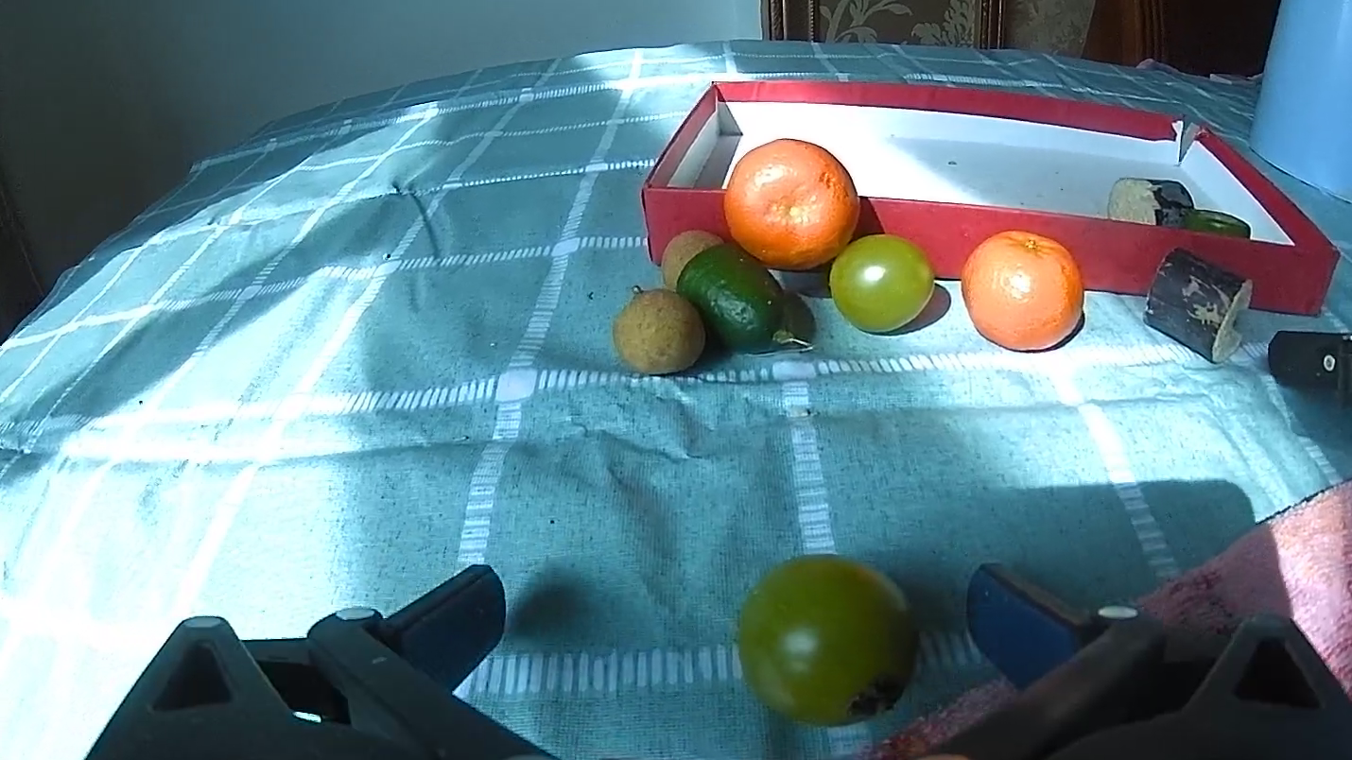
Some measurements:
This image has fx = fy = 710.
Pulled directly away from the camera, would the dark green tomato at [825, 639] lead the way ahead of the pale green tomato at [882, 282]?

no

To get the red box at [946, 218] more centred, should the arm rotate the camera a bit left?

no

